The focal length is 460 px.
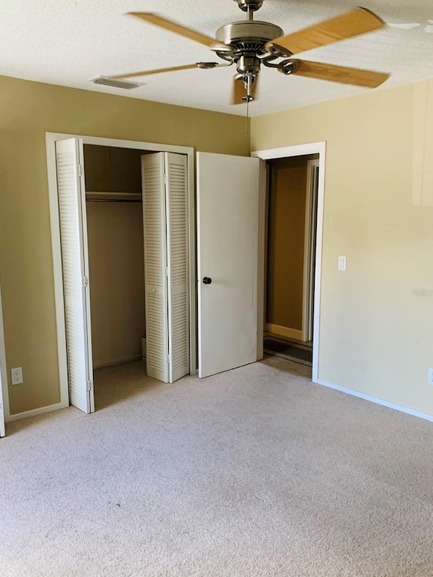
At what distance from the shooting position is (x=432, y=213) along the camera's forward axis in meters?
3.24

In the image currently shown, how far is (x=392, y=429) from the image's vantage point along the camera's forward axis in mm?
3256

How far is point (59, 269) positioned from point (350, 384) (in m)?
2.52

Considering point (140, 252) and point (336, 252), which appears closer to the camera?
point (336, 252)

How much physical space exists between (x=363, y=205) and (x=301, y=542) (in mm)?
2483

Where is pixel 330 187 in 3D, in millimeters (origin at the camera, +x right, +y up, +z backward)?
(946, 832, -3869)

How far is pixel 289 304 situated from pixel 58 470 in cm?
358

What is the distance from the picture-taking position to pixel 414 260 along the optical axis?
338 centimetres

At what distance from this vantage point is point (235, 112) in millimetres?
4336

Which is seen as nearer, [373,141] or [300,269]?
[373,141]

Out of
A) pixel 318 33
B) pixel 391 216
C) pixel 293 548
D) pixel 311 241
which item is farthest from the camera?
pixel 311 241

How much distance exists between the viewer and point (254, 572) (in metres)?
1.98

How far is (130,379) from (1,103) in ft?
7.99

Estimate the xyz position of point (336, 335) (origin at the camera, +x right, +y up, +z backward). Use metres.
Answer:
(1.02, -0.40, -3.96)

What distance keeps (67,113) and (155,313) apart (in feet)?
5.80

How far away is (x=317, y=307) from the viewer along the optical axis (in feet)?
13.4

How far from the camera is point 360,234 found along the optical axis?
146 inches

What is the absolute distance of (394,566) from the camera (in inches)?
79.2

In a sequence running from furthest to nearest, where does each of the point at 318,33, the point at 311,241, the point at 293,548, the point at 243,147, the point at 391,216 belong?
the point at 311,241 → the point at 243,147 → the point at 391,216 → the point at 293,548 → the point at 318,33

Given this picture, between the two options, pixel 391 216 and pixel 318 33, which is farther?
pixel 391 216

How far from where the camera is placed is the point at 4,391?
3298mm

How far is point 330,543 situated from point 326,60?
2595 millimetres

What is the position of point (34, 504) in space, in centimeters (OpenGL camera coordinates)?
(-96, -114, -243)
